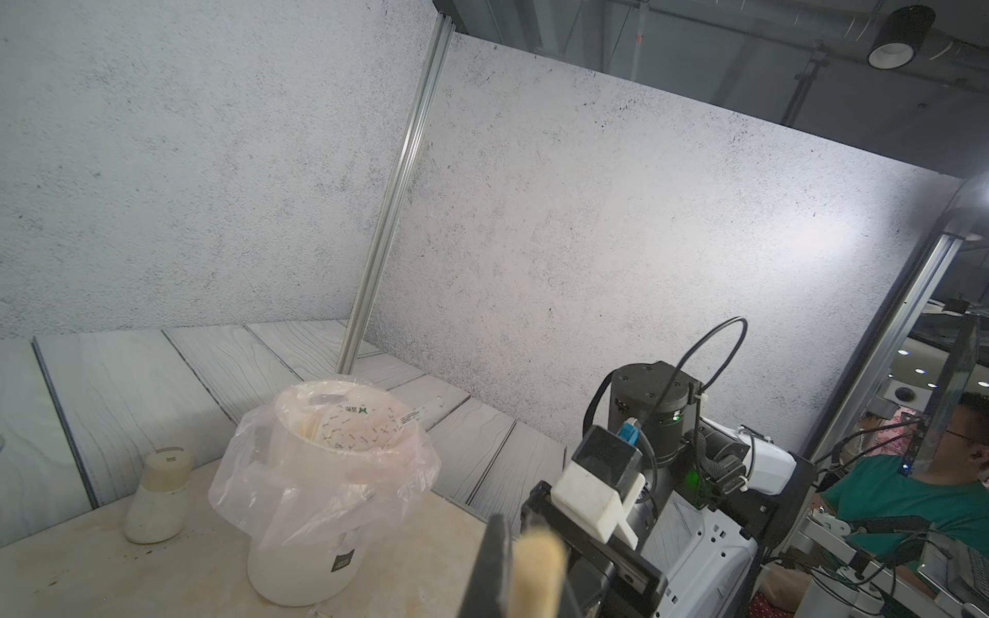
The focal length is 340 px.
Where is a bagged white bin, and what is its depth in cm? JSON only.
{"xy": [331, 460], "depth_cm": 41.4}
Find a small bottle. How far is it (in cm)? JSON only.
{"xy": [156, 516], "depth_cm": 46.4}
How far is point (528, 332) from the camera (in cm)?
79.0
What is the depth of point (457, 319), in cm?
83.5
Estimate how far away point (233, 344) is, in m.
0.614
